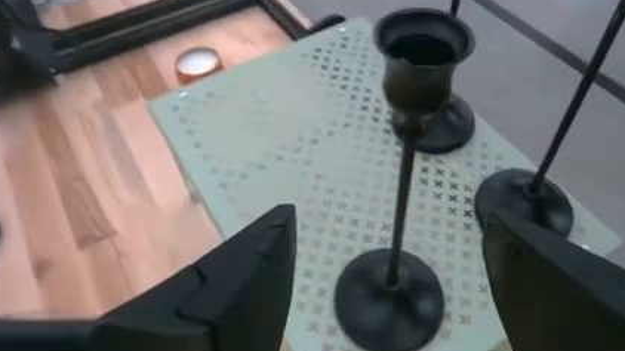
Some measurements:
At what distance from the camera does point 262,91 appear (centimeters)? 42.5 centimeters
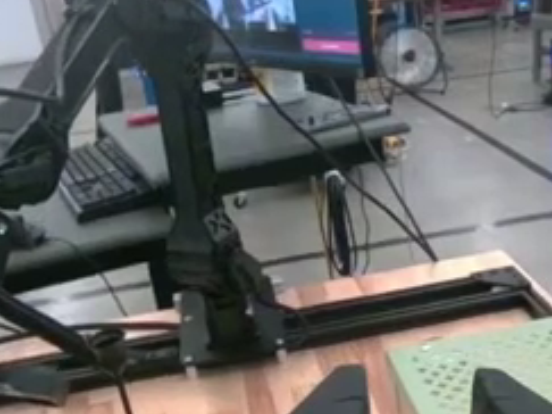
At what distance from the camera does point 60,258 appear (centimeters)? 110.0 centimeters
